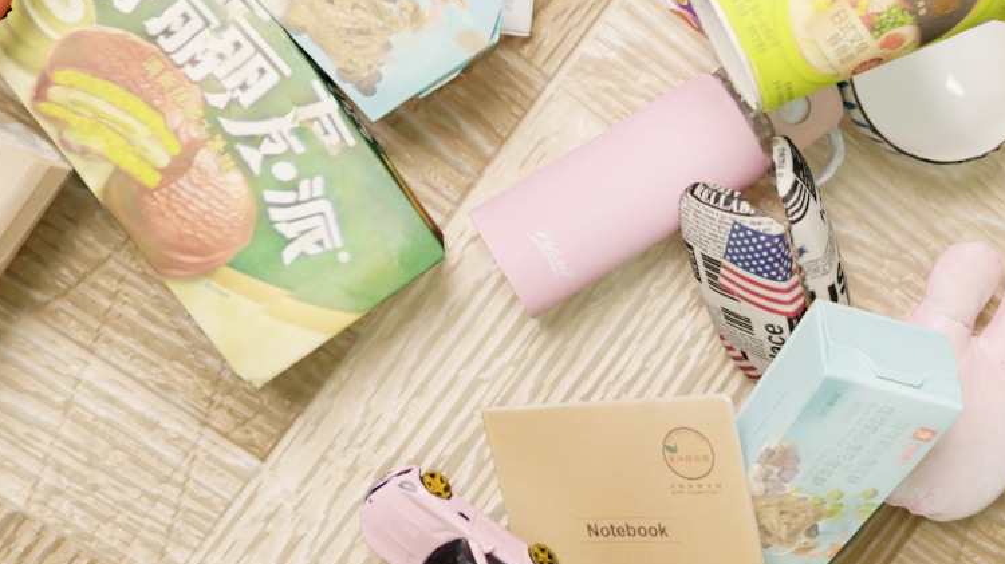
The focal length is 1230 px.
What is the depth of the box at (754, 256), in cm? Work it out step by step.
Endpoints: (692, 184), (760, 376)
Physical size ~ 10.6 cm
Size in pixels = sqrt((760 - 692)**2 + (376 - 184)**2) = 204 px
Depth = focal length * physical size / size in pixels = 1230 * 10.6 / 204 = 63.9 cm
